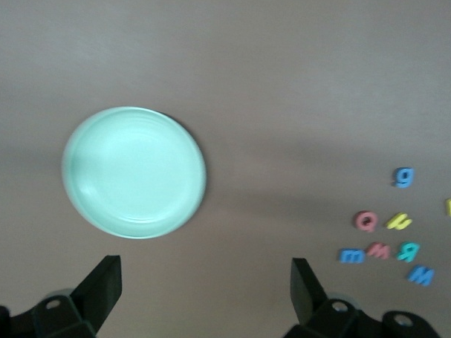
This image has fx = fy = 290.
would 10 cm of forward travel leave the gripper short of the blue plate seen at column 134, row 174 Yes
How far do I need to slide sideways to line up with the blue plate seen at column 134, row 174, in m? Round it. Left 0.13 m
